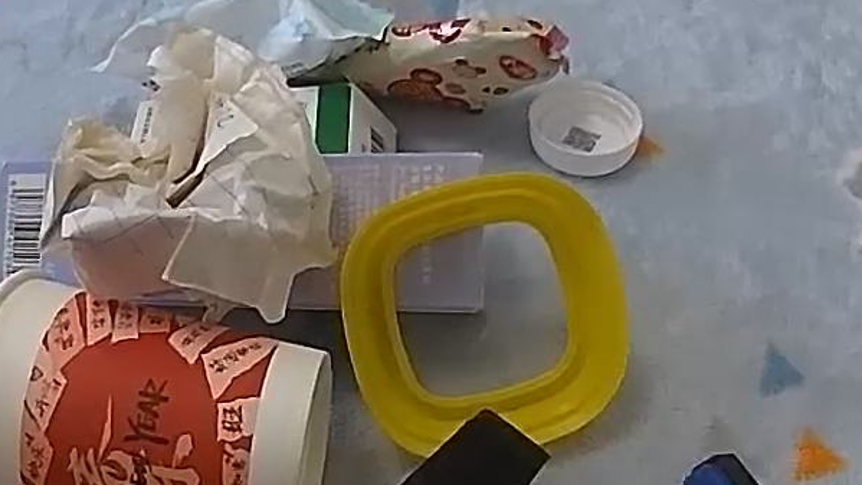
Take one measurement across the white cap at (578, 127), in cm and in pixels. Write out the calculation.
Real size ≈ 4.1 cm
Opposite edges: (529, 120), (641, 136)
Apparent size = √((641 - 529)² + (136 - 120)²) = 113 px
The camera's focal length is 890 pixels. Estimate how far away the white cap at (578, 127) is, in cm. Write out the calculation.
Distance from the camera = focal length × real size / apparent size = 890 × 4.1 / 113 = 32.3 cm
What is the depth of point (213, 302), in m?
0.209
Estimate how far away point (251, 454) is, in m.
0.184
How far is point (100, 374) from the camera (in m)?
0.190
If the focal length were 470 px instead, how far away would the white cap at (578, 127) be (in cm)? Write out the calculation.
Distance from the camera = focal length × real size / apparent size = 470 × 4.1 / 113 = 17.1 cm
